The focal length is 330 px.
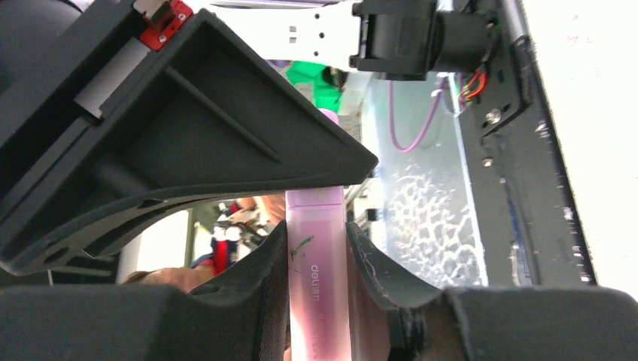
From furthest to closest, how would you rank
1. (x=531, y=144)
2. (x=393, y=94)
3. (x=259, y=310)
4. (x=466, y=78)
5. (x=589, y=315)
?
(x=393, y=94) > (x=466, y=78) > (x=531, y=144) > (x=259, y=310) > (x=589, y=315)

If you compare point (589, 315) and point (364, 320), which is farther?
point (364, 320)

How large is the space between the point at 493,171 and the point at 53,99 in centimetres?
36.3

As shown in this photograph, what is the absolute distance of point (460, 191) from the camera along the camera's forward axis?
41.1 centimetres

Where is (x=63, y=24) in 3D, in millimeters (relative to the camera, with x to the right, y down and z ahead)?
(-90, -56, 112)

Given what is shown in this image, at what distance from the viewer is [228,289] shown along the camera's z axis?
0.228ft

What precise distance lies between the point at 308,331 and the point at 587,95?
10.52 inches

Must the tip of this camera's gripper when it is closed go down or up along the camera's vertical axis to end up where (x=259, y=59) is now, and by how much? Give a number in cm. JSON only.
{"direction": "up", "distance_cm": 6.2}

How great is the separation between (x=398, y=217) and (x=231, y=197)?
0.539m

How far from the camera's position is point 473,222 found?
38.1cm

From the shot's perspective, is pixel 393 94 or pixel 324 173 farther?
pixel 393 94

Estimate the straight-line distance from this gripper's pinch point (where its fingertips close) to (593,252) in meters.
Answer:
0.222

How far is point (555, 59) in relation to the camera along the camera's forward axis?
0.888 ft

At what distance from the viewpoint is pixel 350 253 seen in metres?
0.109

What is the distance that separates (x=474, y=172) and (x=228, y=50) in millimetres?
341

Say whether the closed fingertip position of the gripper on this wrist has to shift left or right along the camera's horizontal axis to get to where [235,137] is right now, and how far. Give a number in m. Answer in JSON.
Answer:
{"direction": "left", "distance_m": 0.031}

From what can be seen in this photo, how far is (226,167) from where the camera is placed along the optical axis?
11.8cm

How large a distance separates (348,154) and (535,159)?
24.7 cm

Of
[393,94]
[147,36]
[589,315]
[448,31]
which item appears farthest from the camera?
[393,94]

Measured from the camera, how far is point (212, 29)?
0.110 metres

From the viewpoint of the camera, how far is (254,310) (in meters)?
0.058

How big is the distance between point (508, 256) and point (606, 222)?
0.347 feet

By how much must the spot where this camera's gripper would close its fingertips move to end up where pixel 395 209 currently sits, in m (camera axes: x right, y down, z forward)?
(0.146, 0.032, 0.495)

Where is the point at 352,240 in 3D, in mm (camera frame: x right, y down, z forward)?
(10, 19, 111)

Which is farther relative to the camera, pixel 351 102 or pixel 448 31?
pixel 351 102

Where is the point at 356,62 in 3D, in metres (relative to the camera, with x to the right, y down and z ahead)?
(0.034, -0.122, 0.325)

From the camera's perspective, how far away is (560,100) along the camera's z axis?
0.266 meters
